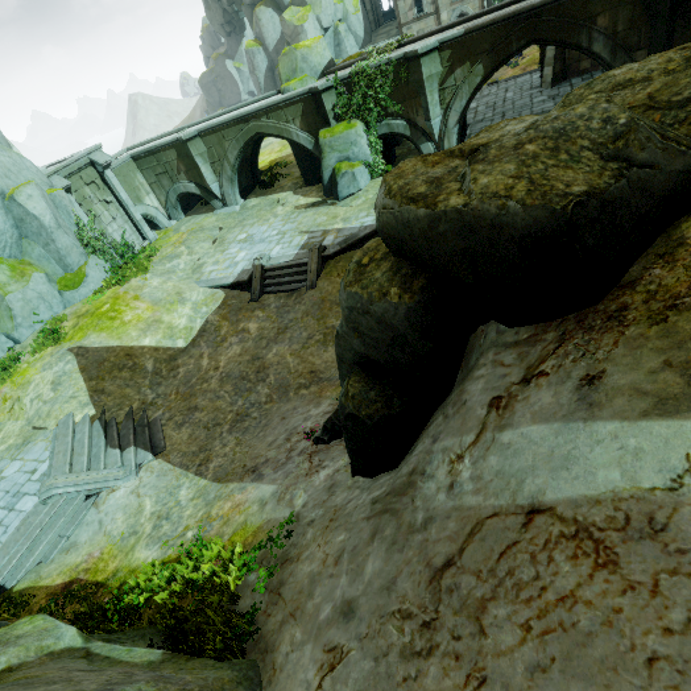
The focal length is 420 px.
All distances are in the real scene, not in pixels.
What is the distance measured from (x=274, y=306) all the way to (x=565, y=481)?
649 inches

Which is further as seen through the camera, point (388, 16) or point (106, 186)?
point (388, 16)

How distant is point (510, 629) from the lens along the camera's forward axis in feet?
9.33

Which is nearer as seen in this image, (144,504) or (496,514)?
(496,514)

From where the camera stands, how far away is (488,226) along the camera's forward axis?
13.0ft

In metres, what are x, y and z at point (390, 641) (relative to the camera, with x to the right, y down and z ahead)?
(0.40, 2.61, 3.55)

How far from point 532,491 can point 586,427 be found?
665mm

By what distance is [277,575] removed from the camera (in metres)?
6.07

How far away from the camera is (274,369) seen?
15.6 meters

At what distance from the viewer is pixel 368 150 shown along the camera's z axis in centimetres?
2313

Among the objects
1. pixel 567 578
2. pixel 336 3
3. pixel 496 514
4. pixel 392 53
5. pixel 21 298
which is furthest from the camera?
pixel 336 3

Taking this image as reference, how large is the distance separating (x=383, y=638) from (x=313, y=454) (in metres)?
6.43

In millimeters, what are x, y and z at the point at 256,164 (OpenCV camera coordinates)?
(-6262, -12561, 30395)

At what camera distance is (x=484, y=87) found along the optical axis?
30.8 meters

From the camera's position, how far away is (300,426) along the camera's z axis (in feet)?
40.3

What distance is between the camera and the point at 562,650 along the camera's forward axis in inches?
99.6

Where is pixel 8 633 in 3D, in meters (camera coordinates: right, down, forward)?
(-4.14, 3.54, 4.87)

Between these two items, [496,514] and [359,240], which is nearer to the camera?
[496,514]

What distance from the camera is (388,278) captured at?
5.22 m

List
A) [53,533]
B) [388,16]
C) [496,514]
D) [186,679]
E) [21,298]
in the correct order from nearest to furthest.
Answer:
1. [496,514]
2. [186,679]
3. [53,533]
4. [21,298]
5. [388,16]

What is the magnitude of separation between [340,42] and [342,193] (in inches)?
1428

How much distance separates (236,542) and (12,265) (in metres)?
20.0

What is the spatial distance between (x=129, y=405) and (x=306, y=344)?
7125mm
